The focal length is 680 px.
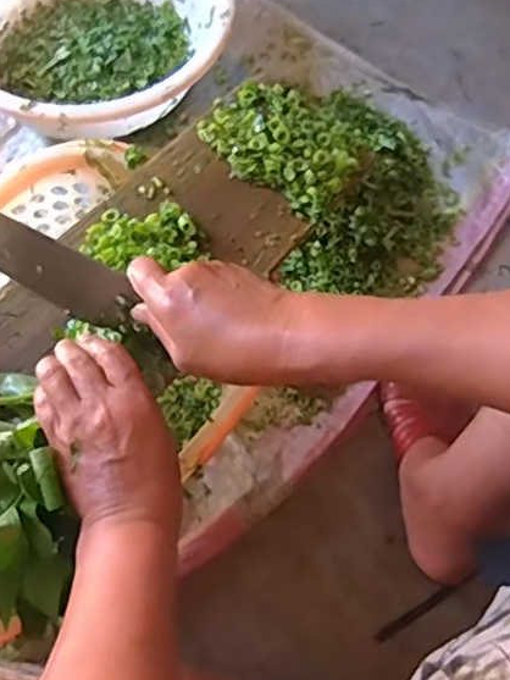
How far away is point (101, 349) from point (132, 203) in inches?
6.14

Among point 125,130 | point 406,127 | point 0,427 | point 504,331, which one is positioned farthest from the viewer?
point 406,127

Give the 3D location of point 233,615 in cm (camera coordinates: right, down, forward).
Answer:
(-2.3, 27.6, 69.8)

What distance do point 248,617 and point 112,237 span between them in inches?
16.22

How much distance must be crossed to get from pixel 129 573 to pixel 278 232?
0.981ft

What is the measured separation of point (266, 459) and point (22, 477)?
331 millimetres

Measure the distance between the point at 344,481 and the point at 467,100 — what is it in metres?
0.548

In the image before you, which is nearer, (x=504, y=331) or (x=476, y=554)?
(x=504, y=331)

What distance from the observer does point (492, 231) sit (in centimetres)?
87.1

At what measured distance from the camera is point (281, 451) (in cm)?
73.1

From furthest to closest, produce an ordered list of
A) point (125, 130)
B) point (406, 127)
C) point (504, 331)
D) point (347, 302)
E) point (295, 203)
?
1. point (406, 127)
2. point (125, 130)
3. point (295, 203)
4. point (347, 302)
5. point (504, 331)

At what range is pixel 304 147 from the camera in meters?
0.563

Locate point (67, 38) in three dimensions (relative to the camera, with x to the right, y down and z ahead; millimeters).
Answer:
(-243, -393, 851)

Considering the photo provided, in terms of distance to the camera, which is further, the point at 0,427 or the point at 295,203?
the point at 295,203

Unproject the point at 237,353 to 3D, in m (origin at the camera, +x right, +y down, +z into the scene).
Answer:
(-0.011, 0.008, 0.409)

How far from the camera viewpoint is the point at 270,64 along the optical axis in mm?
939

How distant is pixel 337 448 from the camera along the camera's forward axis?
747 millimetres

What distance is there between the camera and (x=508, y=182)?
890mm

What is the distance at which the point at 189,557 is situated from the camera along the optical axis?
0.661 m

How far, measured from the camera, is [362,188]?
2.563 feet

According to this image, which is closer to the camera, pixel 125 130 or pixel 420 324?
pixel 420 324

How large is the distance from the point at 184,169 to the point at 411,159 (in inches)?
15.81

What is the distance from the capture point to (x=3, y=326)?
0.499 metres
